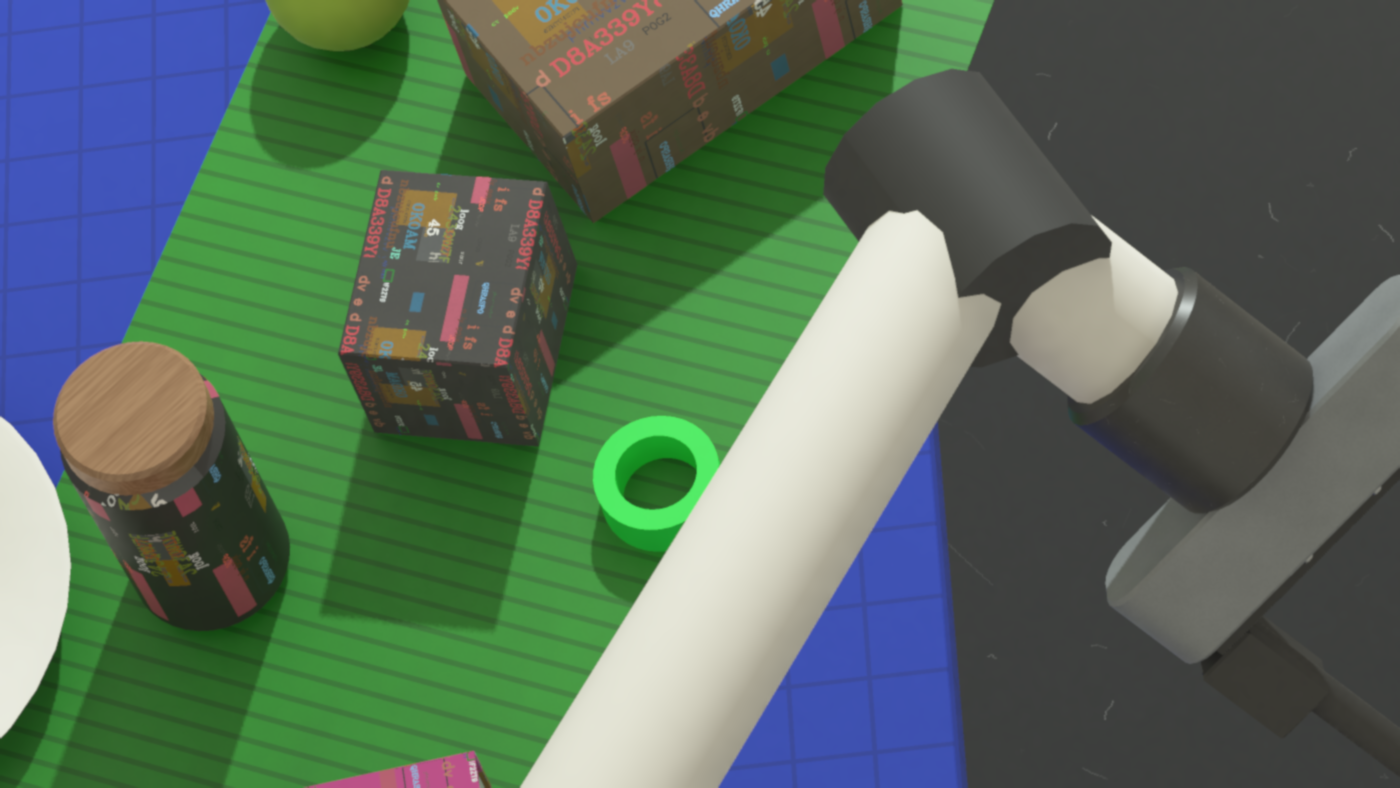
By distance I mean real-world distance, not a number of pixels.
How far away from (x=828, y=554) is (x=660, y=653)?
0.225 feet

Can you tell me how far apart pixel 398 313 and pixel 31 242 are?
0.200m

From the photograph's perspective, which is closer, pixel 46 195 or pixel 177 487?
pixel 177 487

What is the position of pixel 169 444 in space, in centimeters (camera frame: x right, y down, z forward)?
(-19.3, 1.8, 185.4)

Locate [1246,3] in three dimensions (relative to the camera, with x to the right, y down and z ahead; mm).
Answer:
(326, -233, 3033)

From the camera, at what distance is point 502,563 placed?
1958mm

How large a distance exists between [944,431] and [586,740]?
1.404m

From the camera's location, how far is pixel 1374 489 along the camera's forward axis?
1699 mm

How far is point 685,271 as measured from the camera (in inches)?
78.96

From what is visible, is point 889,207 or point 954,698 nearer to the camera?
point 889,207

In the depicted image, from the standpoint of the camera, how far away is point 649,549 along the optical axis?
194.9 centimetres

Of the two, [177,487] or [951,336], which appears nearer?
[951,336]

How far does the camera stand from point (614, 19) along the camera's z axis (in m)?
1.986

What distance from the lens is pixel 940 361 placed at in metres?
1.628

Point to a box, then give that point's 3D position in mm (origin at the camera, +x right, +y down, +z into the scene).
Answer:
[458, 307], at (-92, -33, 1937)

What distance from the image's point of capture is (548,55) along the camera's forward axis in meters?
1.983

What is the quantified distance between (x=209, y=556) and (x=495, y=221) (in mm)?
171

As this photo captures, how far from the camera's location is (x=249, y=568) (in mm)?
1933
